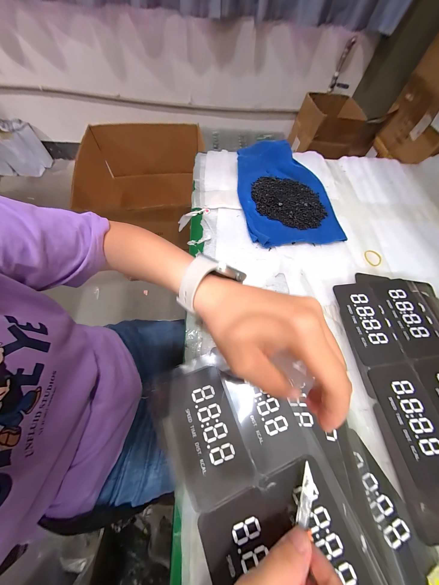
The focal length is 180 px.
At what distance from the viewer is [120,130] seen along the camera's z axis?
86.4 centimetres

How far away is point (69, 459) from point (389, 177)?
73.6 cm

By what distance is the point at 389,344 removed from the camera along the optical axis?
9.48 inches

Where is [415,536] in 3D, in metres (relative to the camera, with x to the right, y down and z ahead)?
(0.179, 0.224, 0.169)

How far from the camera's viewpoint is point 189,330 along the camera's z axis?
0.24 metres

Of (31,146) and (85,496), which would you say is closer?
(85,496)

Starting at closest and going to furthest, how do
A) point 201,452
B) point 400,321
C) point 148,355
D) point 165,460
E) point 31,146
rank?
point 201,452 → point 400,321 → point 165,460 → point 148,355 → point 31,146

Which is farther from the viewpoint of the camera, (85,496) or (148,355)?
(148,355)

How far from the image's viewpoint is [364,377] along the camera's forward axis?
22.5 cm

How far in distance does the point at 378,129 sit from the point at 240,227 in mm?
1535

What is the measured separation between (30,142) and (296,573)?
7.244 ft

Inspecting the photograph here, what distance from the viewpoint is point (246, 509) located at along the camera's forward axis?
0.566 ft

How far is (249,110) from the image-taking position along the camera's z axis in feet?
3.93

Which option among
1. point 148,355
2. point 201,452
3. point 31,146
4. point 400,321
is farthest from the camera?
point 31,146

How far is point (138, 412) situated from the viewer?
37.0 cm

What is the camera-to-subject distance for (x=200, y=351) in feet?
0.76

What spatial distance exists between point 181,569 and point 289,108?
1.77 metres

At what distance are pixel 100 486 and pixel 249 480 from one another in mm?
277

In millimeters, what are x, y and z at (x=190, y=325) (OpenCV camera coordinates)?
(-39, 45, 248)

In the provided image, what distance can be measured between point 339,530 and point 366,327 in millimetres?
208

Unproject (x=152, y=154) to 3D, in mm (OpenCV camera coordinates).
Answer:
(-360, -744, 990)

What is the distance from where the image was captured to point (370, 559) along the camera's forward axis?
16.1 cm

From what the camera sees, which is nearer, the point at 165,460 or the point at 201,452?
the point at 201,452
